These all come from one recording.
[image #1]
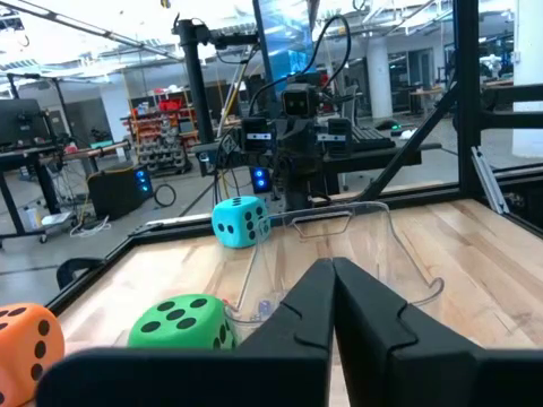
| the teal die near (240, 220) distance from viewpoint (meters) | 0.7 |
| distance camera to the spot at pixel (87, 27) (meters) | 5.0 |
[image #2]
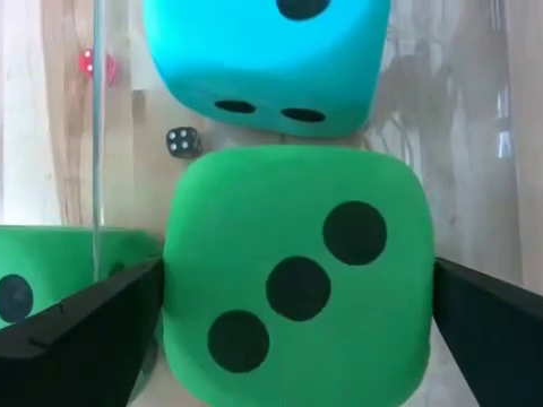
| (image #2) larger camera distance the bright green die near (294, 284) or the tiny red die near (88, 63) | tiny red die |
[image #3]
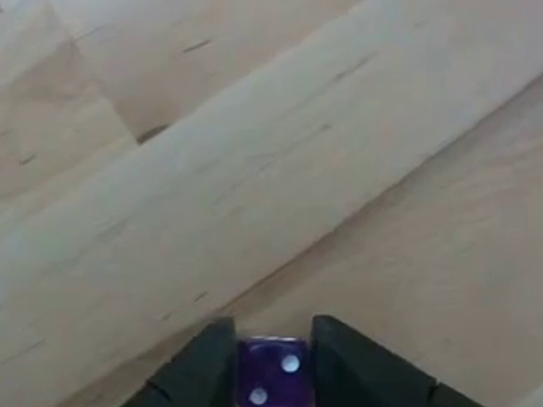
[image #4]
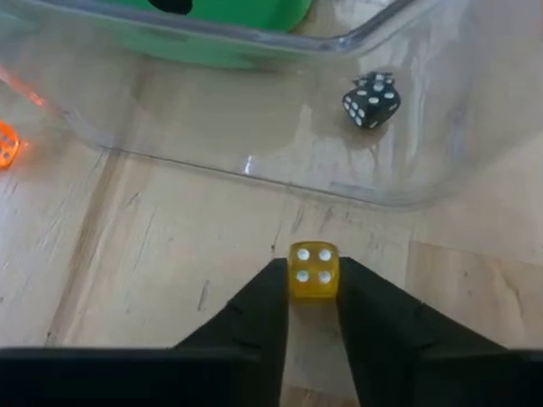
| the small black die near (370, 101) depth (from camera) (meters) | 0.1 |
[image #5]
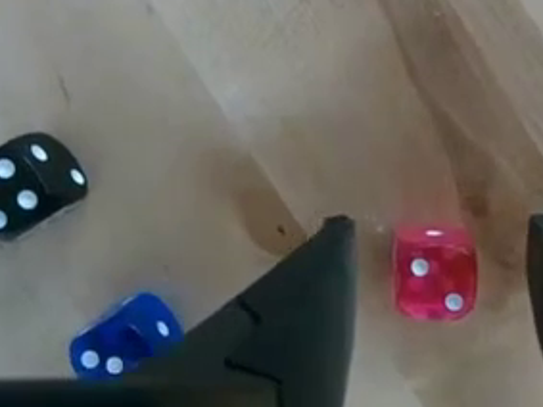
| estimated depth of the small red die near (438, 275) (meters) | 0.1 |
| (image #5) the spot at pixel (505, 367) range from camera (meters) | 0.1 |
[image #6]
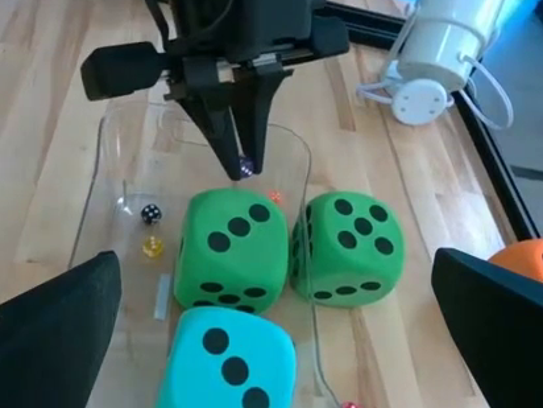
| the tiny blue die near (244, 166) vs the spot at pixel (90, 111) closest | tiny blue die near (244, 166) |
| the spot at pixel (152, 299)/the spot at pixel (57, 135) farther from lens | spot at pixel (57, 135) |
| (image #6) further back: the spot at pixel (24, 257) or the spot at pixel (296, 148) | spot at pixel (296, 148) |
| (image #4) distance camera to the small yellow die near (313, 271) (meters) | 0.1 |
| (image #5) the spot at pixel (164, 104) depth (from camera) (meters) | 0.1 |
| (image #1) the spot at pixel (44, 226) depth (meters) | 4.4 |
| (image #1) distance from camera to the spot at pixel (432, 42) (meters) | 4.5 |
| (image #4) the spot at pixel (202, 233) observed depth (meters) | 0.1 |
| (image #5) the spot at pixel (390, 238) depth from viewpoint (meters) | 0.1 |
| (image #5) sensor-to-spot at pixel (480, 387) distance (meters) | 0.1 |
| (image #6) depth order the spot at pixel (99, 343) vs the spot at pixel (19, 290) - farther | spot at pixel (19, 290) |
